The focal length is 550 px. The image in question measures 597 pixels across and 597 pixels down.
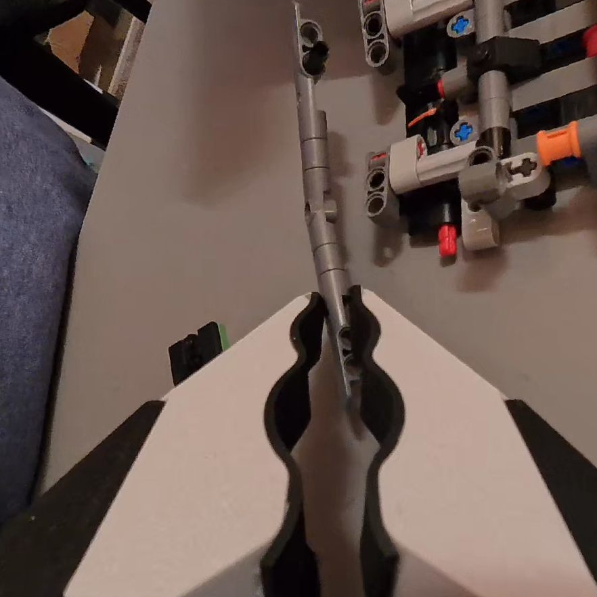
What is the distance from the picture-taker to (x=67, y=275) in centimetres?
27.8

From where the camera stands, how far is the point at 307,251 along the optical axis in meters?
0.186

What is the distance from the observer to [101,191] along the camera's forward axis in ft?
0.910

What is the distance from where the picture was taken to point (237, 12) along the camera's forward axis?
0.804ft

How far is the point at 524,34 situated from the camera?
14.0cm

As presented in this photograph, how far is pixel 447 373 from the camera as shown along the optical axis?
9.8 centimetres

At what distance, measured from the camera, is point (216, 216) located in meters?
0.221

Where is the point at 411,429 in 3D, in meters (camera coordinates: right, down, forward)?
(0.019, 0.022, 0.086)

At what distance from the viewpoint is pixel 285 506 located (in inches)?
2.87

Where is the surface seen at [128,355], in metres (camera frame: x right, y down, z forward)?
(-0.070, 0.026, 0.234)

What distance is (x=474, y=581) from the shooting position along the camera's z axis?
0.062 meters

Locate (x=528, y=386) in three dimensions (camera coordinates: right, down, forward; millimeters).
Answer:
(58, 23, 130)
